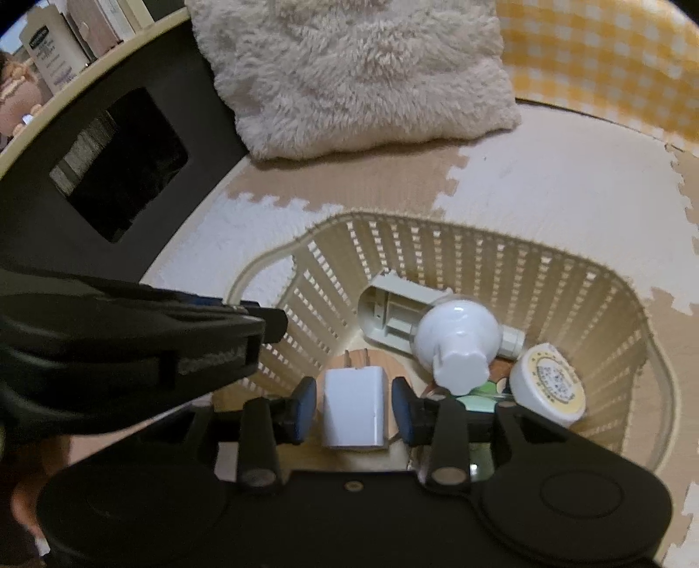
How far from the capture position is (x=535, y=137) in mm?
316

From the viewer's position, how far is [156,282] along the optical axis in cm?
35.8

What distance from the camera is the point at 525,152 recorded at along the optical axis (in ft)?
1.005

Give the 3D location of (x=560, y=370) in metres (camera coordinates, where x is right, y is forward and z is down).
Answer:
(0.122, 0.163, 0.040)

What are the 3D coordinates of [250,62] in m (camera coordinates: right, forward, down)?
(-0.119, 0.276, -0.271)

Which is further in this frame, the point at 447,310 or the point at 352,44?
the point at 352,44

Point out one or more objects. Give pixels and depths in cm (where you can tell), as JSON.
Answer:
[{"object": "cream plastic basket", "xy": [437, 236], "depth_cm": 16.6}, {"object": "cut-out", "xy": [117, 166], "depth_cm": 29.8}, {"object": "white suction knob", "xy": [457, 341], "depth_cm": 16.1}, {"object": "fluffy cream cushion", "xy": [358, 74], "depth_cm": 27.2}, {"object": "cream bracket", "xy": [393, 306], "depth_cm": 20.7}, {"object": "white plug adapter", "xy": [354, 406]}]

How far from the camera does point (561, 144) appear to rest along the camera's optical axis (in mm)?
301

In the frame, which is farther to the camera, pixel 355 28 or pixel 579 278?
pixel 355 28

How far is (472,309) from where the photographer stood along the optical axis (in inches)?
6.77

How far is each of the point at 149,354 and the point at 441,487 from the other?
0.067 m

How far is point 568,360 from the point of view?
0.579 ft

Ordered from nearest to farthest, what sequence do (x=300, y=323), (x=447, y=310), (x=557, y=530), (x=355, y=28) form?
(x=557, y=530) < (x=447, y=310) < (x=300, y=323) < (x=355, y=28)

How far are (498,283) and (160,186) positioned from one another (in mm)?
419

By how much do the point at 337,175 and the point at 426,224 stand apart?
233 mm

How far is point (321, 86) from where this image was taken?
28.5cm

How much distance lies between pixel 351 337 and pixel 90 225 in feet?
1.138

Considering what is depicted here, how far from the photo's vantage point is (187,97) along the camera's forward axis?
0.332 metres
